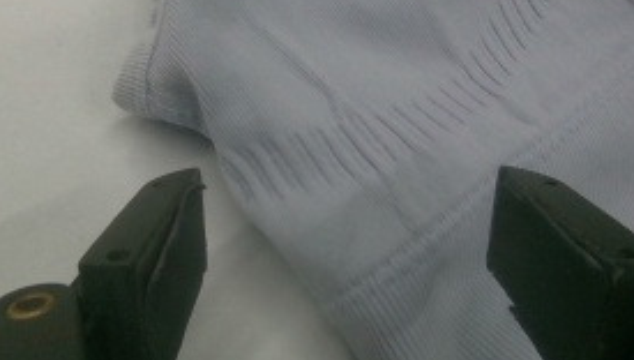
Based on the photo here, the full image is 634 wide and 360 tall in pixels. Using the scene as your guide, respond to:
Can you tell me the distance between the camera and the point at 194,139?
5.23 inches

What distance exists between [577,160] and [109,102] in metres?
0.139

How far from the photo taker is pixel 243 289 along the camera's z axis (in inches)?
4.99

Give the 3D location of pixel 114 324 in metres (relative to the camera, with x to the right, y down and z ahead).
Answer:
(-0.028, 0.020, 0.067)

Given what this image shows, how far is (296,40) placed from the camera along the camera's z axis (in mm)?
144

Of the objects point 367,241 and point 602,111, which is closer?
point 367,241

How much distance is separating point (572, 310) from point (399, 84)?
89 millimetres

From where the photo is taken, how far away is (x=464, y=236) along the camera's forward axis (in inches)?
4.94

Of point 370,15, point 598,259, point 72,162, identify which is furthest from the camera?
point 370,15

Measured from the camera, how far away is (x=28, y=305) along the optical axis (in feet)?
0.212

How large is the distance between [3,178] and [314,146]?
7.9cm

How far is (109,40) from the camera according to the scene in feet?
0.490

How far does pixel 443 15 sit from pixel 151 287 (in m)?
0.137

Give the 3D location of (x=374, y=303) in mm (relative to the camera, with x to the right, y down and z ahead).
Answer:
(12, 27, 109)

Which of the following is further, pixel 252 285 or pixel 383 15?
pixel 383 15

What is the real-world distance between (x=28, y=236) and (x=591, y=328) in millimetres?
118

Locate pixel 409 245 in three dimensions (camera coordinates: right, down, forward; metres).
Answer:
(0.022, 0.015, 0.119)

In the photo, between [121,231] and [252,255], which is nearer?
[121,231]

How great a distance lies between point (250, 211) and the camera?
0.112m

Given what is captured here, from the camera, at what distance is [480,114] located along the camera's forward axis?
0.498 ft

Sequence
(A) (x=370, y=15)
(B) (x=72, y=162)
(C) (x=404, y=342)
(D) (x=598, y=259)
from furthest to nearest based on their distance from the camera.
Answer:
(A) (x=370, y=15), (B) (x=72, y=162), (C) (x=404, y=342), (D) (x=598, y=259)

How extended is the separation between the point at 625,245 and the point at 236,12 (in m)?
0.110

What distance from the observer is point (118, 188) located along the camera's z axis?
130 mm
